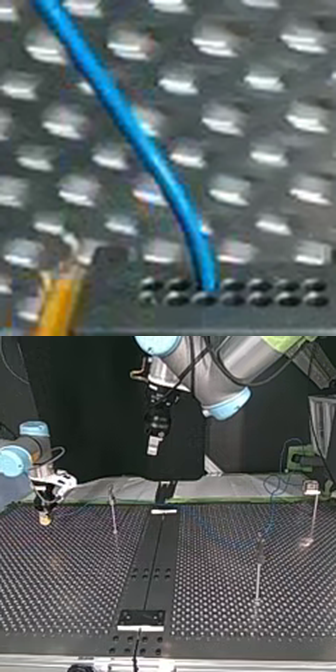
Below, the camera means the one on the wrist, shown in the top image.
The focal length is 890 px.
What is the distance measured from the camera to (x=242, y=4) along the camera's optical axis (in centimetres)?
19.5

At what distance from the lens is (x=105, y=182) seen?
0.746 ft

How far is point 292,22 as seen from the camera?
0.195m

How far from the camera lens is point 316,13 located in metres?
0.193

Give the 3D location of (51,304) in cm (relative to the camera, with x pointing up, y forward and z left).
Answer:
(-2.0, 13.0, 1.7)

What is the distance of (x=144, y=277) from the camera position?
125 millimetres

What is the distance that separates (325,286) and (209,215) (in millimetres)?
106

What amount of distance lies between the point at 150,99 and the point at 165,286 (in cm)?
9.6

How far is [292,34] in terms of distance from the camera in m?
0.197

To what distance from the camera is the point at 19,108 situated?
0.222m

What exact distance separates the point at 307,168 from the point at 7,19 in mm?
78

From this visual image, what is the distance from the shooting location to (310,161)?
0.694 ft

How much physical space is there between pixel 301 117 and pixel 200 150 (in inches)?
1.04

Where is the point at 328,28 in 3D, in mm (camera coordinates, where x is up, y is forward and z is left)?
(31, 195, -35)

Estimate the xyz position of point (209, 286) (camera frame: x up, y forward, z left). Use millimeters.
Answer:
(-16, 121, -6)

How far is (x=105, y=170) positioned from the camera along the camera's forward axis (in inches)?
8.88
